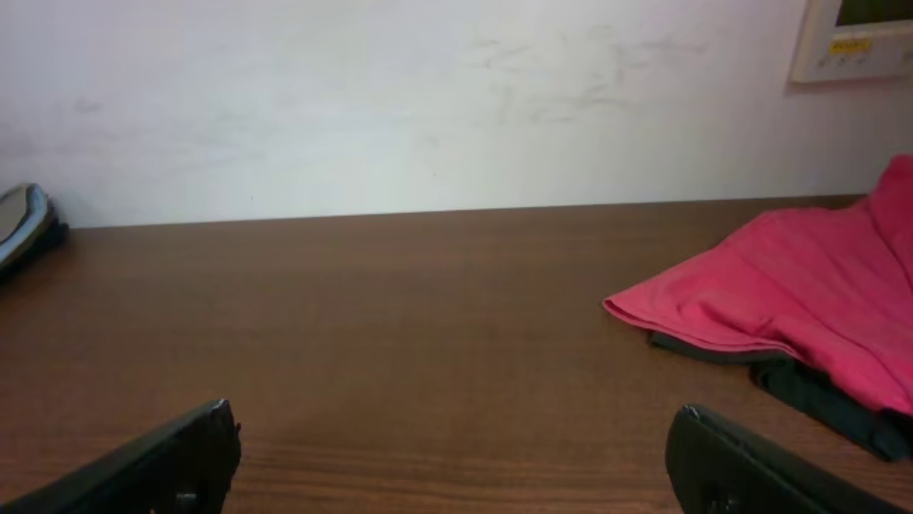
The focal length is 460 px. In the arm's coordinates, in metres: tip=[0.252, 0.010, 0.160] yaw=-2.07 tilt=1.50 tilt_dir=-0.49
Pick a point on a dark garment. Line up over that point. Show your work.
Dark garment: pixel (879, 430)
Spot straight below the gripper: below the image
Gap right in the image ≈ 0.238 m
Gap up in the image ≈ 0.126 m
Image right, in the arm's axes = (cos(yaw), sin(yaw)) = (cos(-2.07), sin(-2.07)) = (-0.479, -0.878)
Image up, in the arm's axes = (-sin(yaw), cos(yaw)) = (0.878, -0.479)
Move = gap right × image right + gap up × image up = 0.238 × (-0.479, -0.878) + 0.126 × (0.878, -0.479) = (-0.003, -0.269) m
New position = tip + move = (0.252, 0.010) + (-0.003, -0.269) = (0.249, -0.259) m
Distance to move = √((-0.003)² + (-0.269)²) = 0.269 m
Lined up to begin with (within 0.02 m)? 0.269 ≥ 0.02, so no
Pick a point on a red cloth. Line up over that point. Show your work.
Red cloth: pixel (801, 290)
Spot straight below the gripper: below the image
Gap right in the image ≈ 0.285 m
Gap up in the image ≈ 0.271 m
Image right, in the arm's axes = (cos(yaw), sin(yaw)) = (cos(-2.07), sin(-2.07)) = (-0.479, -0.878)
Image up, in the arm's axes = (-sin(yaw), cos(yaw)) = (0.878, -0.479)
Move = gap right × image right + gap up × image up = 0.285 × (-0.479, -0.878) + 0.271 × (0.878, -0.479) = (0.101, -0.380) m
New position = tip + move = (0.252, 0.010) + (0.101, -0.380) = (0.353, -0.370) m
Distance to move = √(0.101² + (-0.380)²) = 0.393 m
Lined up to begin with (within 0.02 m)? 0.393 ≥ 0.02, so no
